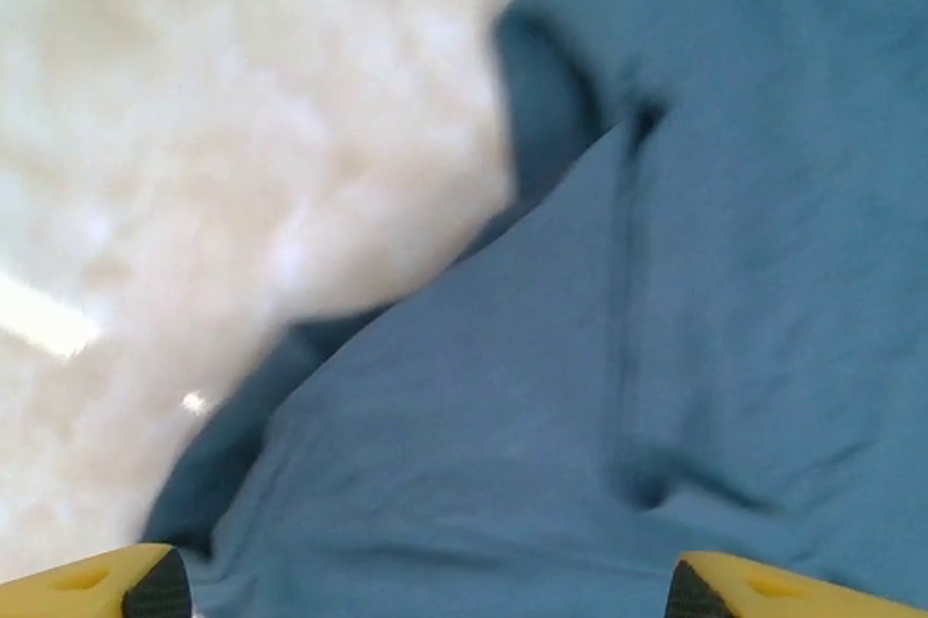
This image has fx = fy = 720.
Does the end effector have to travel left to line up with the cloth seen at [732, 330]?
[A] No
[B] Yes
A
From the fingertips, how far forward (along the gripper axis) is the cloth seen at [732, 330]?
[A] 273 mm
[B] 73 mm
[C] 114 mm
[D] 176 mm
D
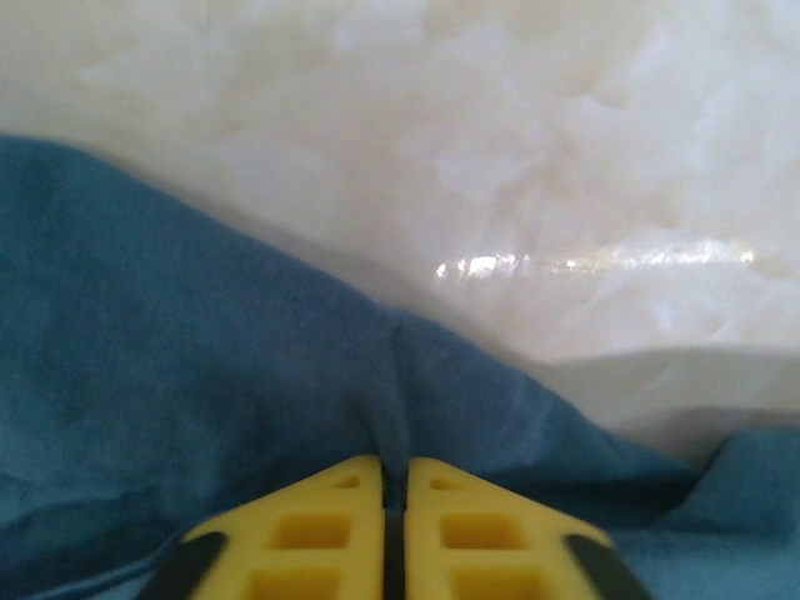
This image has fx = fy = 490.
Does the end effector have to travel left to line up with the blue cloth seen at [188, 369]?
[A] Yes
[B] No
A
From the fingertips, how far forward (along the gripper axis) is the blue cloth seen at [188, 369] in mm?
16 mm
